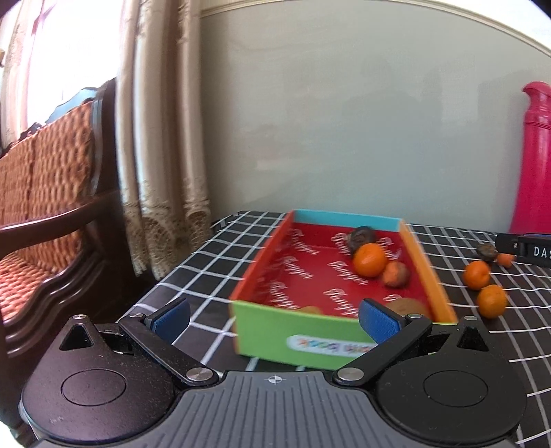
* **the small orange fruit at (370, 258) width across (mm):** 41
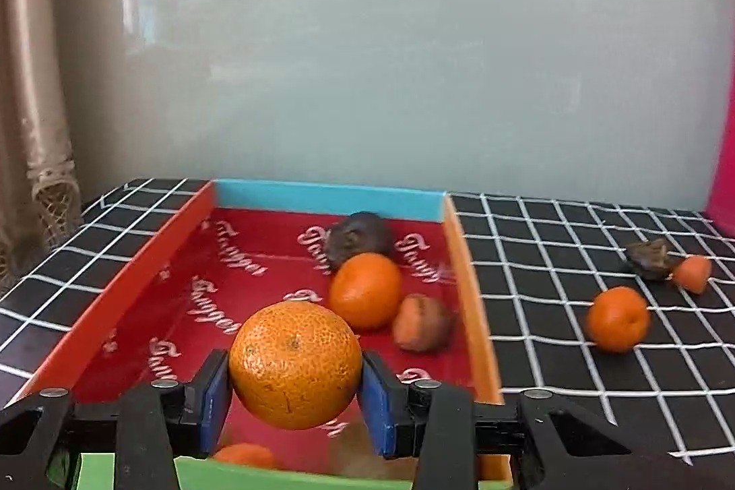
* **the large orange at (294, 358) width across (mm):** 34
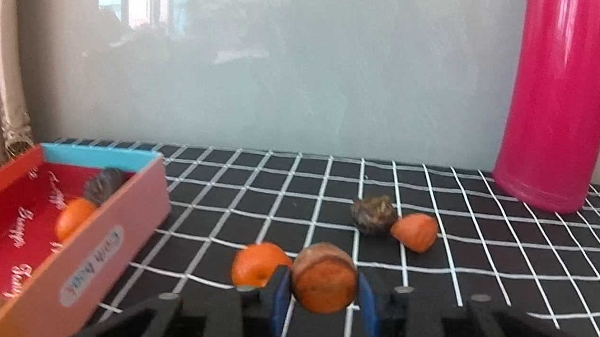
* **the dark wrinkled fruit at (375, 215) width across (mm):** 38
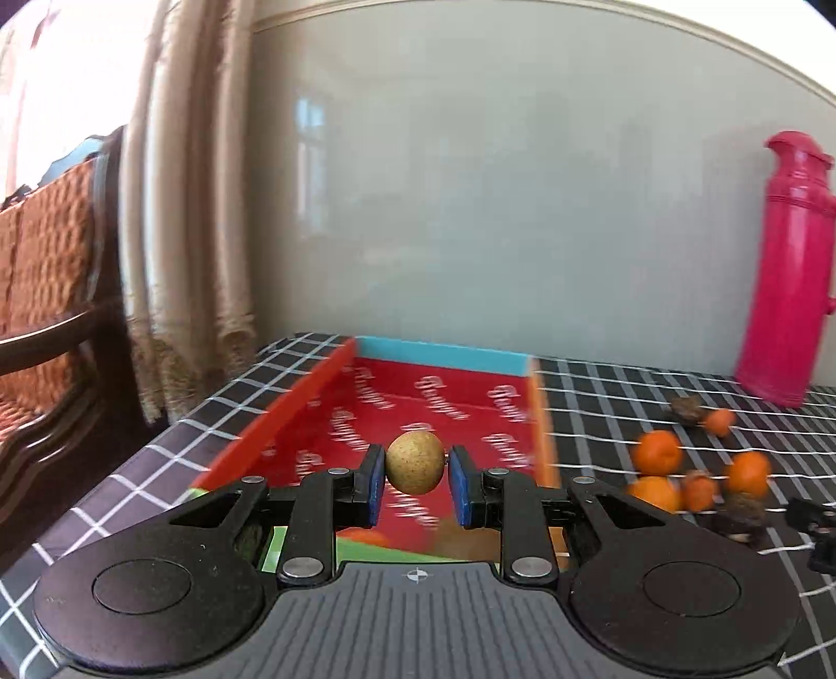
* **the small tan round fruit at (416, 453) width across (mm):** 20
